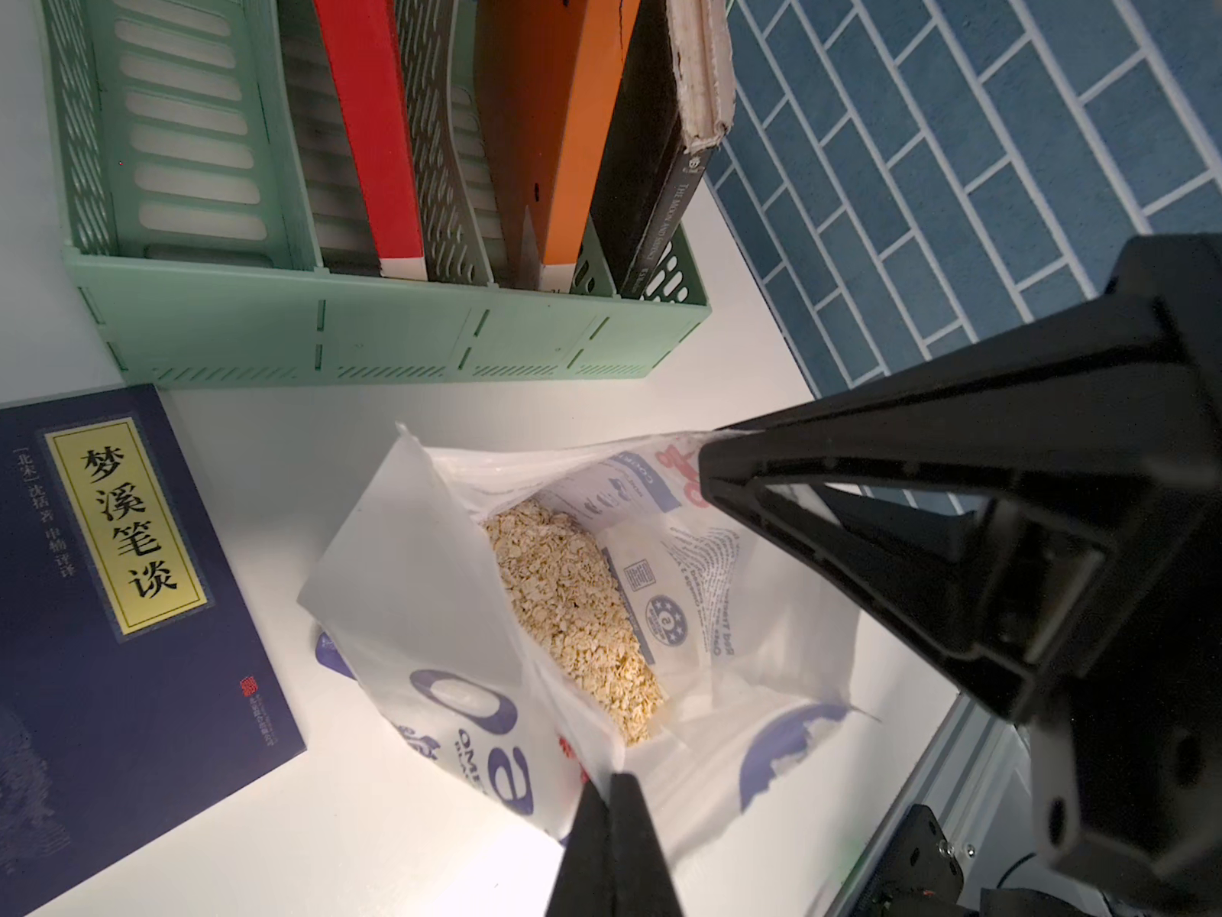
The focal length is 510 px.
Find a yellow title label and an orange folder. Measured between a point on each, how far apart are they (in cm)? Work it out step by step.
Yellow title label: pixel (128, 528), depth: about 23.3 cm
Orange folder: pixel (553, 136), depth: about 22.9 cm
Gap in the image plane: about 25.3 cm
Depth gap = 23.3 - 22.9 = 0.4 cm
Total distance = sqrt(gap in the image plane^2 + depth gap^2) = sqrt(25.3^2 + 0.4^2) = 25.3 cm
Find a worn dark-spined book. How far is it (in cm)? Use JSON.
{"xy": [648, 197], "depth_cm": 24.9}
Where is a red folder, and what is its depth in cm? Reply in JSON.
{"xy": [371, 136], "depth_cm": 18.1}
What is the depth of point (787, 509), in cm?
11.8
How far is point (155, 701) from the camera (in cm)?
22.1
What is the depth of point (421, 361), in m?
0.301
